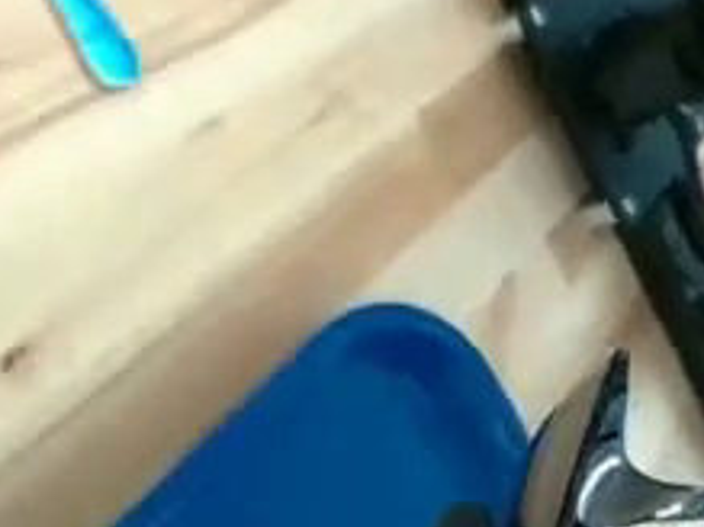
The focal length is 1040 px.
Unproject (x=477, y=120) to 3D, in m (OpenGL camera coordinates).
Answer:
(0.061, 0.067, -0.507)

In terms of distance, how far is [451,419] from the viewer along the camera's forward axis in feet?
1.45

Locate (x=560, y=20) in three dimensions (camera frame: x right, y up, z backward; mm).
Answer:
(104, 119, -525)

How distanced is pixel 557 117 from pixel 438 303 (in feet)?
0.49

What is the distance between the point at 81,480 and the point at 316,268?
131 millimetres

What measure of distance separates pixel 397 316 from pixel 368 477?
0.07 metres

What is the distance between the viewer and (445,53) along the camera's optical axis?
0.50 m

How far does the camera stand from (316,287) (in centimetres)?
41.4

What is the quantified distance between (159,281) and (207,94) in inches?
3.06

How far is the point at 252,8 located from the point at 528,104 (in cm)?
17.3

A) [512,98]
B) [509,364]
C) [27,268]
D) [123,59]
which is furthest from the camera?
[512,98]

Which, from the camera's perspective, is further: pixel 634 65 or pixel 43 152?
pixel 634 65

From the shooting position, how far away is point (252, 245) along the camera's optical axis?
15.66 inches

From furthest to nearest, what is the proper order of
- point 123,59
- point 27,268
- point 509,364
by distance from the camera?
point 509,364 → point 123,59 → point 27,268

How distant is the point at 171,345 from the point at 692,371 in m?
0.34

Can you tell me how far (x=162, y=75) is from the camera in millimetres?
388

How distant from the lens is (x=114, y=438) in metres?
0.34

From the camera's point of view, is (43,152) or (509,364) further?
(509,364)

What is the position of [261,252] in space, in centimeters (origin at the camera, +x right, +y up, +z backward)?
(-3.3, 0.3, -39.9)

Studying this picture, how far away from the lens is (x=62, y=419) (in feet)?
1.08

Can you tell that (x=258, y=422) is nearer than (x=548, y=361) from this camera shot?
Yes

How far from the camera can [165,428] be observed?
0.35 m

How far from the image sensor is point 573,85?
0.53 metres
